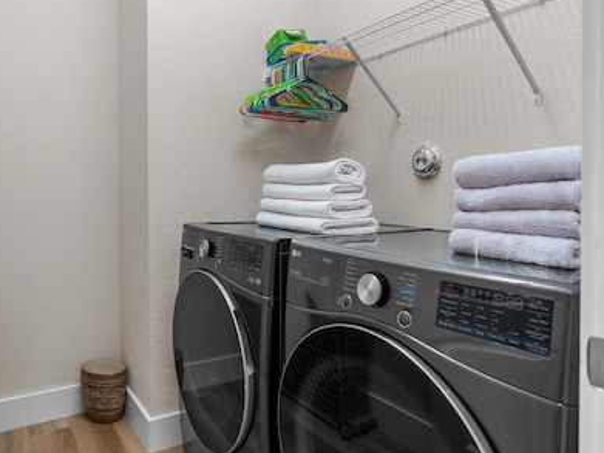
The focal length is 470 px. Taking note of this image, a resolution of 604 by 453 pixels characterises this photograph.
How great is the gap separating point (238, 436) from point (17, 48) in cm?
172

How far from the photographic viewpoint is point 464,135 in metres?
1.53

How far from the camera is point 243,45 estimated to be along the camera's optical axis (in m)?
1.94

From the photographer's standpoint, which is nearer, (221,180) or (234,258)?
(234,258)

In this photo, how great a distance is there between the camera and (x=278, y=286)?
4.15 ft

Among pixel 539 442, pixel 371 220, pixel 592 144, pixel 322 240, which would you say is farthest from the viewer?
pixel 371 220

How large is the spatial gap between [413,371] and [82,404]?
1.72 meters

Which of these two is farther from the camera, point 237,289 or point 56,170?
point 56,170

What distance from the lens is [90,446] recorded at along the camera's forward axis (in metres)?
1.80

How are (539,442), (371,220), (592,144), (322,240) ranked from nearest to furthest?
(592,144) → (539,442) → (322,240) → (371,220)

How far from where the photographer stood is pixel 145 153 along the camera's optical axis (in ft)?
5.72

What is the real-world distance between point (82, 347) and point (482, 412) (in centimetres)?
178

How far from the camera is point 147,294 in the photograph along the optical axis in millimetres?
1791

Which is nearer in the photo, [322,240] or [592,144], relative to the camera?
[592,144]

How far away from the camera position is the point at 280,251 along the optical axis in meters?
1.27

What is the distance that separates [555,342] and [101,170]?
186cm

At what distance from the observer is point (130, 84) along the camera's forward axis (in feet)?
6.20

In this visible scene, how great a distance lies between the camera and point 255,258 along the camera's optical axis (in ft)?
4.31

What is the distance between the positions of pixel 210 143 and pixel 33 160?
767mm

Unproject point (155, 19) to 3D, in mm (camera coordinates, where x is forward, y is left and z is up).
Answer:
(1709, 565, 795)

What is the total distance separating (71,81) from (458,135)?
5.16 feet

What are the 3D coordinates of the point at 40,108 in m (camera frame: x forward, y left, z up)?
(1.86, 1.12, 0.50)

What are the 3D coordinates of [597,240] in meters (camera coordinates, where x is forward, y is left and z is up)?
(0.48, -0.27, -0.01)
